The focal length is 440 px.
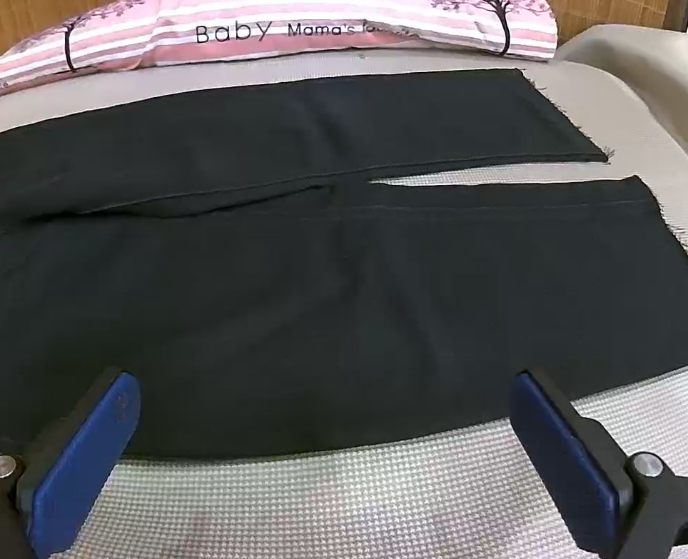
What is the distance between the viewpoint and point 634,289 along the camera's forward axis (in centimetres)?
26.7

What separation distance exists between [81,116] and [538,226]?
471 millimetres

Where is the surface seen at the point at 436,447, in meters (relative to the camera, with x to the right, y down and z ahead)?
(0.046, 0.084, 0.206)

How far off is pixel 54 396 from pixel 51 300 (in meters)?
0.074

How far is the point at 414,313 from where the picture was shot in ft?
0.842

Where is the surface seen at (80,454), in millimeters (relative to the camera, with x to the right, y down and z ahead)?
(-55, 38, 76)

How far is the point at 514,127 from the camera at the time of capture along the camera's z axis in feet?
1.287

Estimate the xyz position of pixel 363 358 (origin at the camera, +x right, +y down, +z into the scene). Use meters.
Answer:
(0.011, 0.043, 0.238)

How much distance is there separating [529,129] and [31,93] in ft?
2.089

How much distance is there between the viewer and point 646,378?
22.4 cm

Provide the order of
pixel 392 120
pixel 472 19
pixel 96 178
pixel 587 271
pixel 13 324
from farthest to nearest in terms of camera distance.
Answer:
pixel 472 19 > pixel 392 120 > pixel 96 178 > pixel 587 271 > pixel 13 324

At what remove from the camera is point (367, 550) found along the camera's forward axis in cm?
17.2

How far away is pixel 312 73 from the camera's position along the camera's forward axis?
1.515 ft

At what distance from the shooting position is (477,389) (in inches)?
8.90

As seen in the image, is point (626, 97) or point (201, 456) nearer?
point (201, 456)

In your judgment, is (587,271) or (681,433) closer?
(681,433)

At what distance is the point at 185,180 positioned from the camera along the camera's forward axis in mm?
324

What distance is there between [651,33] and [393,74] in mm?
479

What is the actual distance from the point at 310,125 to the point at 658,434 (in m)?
0.366

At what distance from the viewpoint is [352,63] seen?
1.569 ft

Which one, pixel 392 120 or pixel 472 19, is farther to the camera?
pixel 472 19

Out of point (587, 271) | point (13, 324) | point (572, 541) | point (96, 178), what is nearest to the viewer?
point (572, 541)

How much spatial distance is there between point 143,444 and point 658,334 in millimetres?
322
